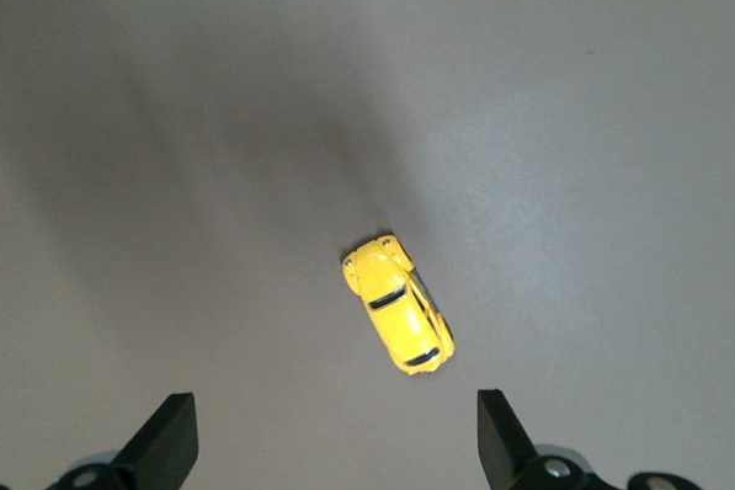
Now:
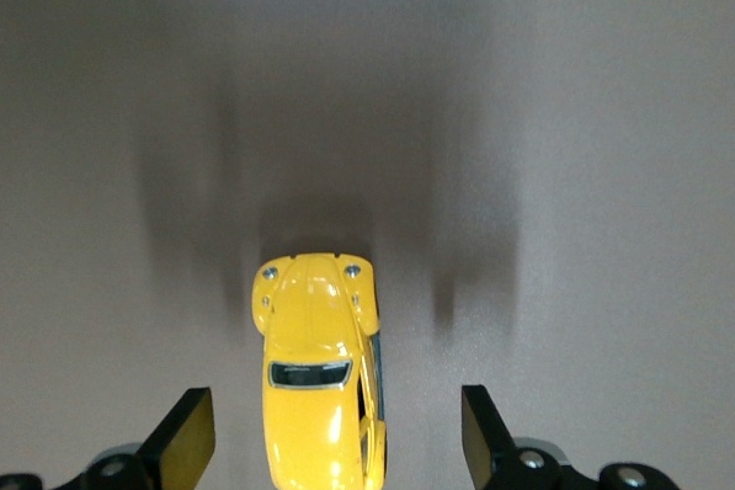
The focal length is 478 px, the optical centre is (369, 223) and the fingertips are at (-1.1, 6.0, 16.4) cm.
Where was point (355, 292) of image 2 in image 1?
[391, 251]
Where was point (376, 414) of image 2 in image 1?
[431, 306]
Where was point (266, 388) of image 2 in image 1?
[371, 314]
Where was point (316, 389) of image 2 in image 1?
[393, 302]
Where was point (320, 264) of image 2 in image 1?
[370, 247]
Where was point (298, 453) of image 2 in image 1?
[401, 338]
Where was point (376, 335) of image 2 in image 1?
[413, 270]
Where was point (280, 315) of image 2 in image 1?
[362, 279]
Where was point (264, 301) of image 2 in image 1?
[351, 276]
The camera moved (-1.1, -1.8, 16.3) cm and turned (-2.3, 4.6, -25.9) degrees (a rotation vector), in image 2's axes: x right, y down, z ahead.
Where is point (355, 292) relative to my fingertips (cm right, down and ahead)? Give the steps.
Same point in image 1: (391, 251)
Lens distortion: small
Corrected for the turn = (391, 251) rotated by (2.3, -4.6, 25.9) degrees = (344, 231)
Disparity in y = 231 - 292 = -61 px
Pixels from centre = 231 - 223 = 8 px
Depth = (focal length * move down - pixels from centre * move ahead) / disparity = (478 * (-1.8) - 8 * 16.3) / (-61) = (-860.4 - 130.4) / (-61) = -990.8 / (-61) = 16.2 cm
Right of the camera = (x - centre x) * depth / focal length = (355 - 369) * 16.2 / 478 = -0.5 cm
Down from the camera = (y - centre y) * depth / focal length = (292 - 223) * 16.2 / 478 = 2.3 cm
Offset = (right, down, depth) - fingertips = (-0.5, 2.3, 16.2) - (-1.1, 6.0, 16.4) = (0.6, -3.7, -0.2) cm
Is that point where the fingertips would close? no
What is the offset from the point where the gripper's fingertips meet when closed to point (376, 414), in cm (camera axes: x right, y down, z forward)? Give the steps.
Same point in image 1: (431, 306)
Lens distortion: small
Corrected for the turn = (431, 306) rotated by (2.3, -4.6, 25.9) degrees = (356, 297)
Disparity in y = 297 - 414 = -117 px
Pixels from centre = 297 - 223 = 74 px
Depth = (focal length * move down - pixels from centre * move ahead) / disparity = (478 * (-1.8) - 74 * 16.3) / (-117) = (-860.4 - 1206.2) / (-117) = -2066.6 / (-117) = 17.7 cm
Right of the camera = (x - centre x) * depth / focal length = (376 - 369) * 17.7 / 478 = 0.3 cm
Down from the camera = (y - centre y) * depth / focal length = (414 - 223) * 17.7 / 478 = 7.1 cm
Offset = (right, down, depth) - fingertips = (0.3, 7.1, 17.7) - (-1.1, 6.0, 16.4) = (1.4, 1.1, 1.3) cm
Is that point where the fingertips would close? maybe
